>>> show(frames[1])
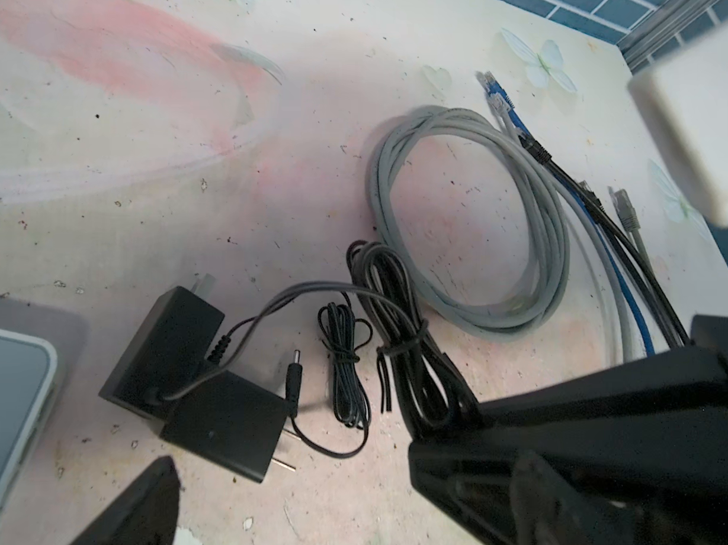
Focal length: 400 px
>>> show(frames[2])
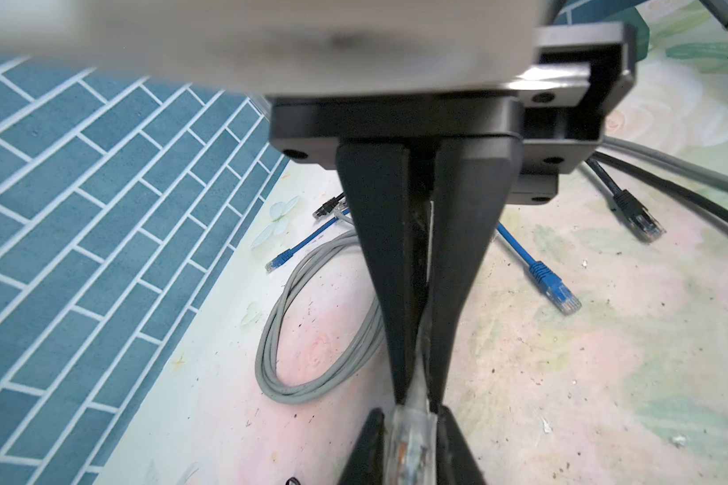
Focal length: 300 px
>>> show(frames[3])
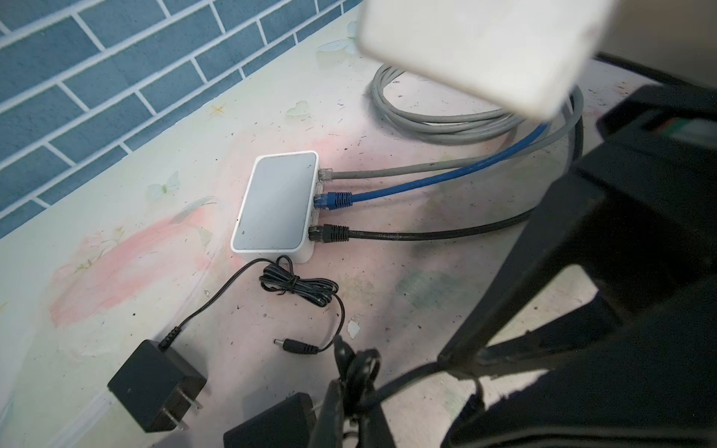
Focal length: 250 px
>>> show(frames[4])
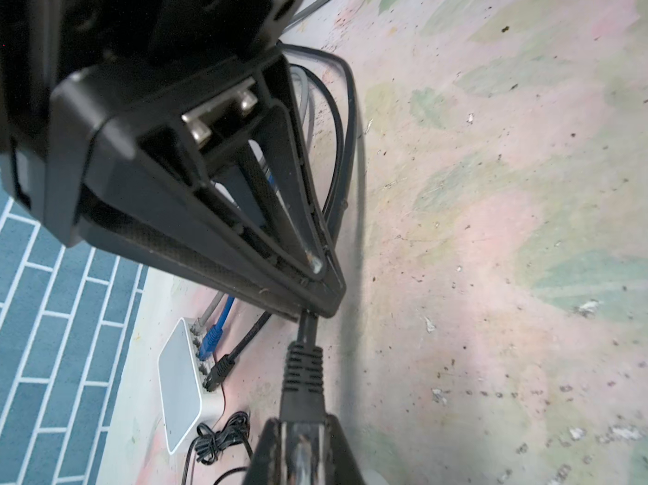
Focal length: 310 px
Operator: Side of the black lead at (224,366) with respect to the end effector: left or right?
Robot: Left
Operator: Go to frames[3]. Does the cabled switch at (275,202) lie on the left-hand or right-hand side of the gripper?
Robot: Left
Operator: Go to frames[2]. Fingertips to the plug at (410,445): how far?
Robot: ~15 millimeters
